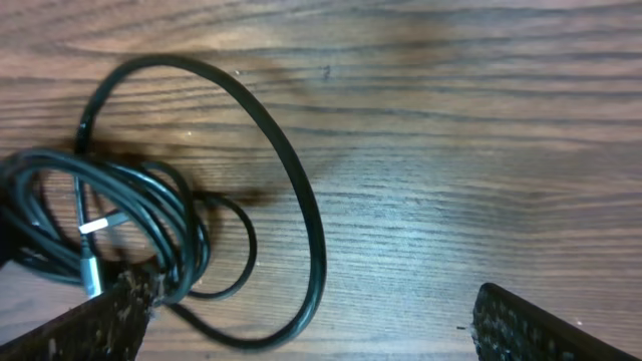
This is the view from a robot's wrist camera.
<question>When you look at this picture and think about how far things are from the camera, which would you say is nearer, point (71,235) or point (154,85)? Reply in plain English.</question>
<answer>It looks like point (154,85) is nearer.</answer>
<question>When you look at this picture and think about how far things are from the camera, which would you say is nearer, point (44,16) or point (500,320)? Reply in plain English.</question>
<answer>It looks like point (500,320) is nearer.</answer>
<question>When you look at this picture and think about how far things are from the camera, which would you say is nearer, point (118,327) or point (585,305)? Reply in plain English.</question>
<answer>It looks like point (118,327) is nearer.</answer>
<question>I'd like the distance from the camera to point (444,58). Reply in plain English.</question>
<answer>About 11.5 cm.</answer>
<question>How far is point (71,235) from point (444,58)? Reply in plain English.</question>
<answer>About 22.4 cm.</answer>
